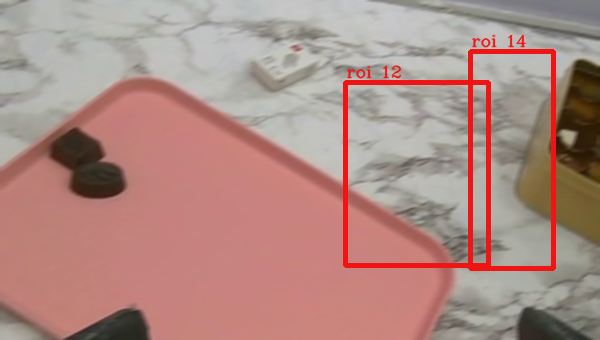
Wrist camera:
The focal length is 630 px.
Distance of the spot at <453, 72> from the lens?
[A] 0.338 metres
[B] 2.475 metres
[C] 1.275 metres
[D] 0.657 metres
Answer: D
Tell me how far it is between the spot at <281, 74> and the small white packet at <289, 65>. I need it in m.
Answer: 0.014 metres.
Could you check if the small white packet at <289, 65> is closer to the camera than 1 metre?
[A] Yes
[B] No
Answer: A
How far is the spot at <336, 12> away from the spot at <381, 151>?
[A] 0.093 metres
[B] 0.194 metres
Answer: B
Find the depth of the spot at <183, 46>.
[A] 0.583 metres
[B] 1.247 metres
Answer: A
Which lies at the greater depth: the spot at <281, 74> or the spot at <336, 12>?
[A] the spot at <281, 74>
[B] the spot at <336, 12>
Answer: B
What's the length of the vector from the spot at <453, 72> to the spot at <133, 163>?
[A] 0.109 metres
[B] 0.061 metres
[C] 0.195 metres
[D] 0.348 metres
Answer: D
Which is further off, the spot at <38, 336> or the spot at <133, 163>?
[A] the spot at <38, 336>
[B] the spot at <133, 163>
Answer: B
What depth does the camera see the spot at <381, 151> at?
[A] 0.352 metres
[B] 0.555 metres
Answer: B
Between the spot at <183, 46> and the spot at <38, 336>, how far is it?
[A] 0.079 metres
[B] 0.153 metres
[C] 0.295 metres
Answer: C
